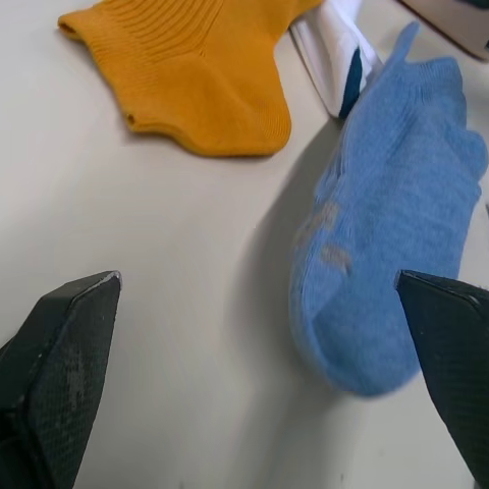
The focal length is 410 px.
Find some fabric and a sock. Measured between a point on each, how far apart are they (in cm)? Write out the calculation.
Fabric: at (339, 58), depth: about 20.2 cm
Sock: at (398, 191), depth: about 15.3 cm
Gap in the image plane: about 7.4 cm
Depth gap = 20.2 - 15.3 = 4.9 cm
Straight-line distance = sqrt(gap in the image plane^2 + depth gap^2) = sqrt(7.4^2 + 4.9^2) = 8.9 cm
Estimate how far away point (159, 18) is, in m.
0.163
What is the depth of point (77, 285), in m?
0.085
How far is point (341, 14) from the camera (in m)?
0.216
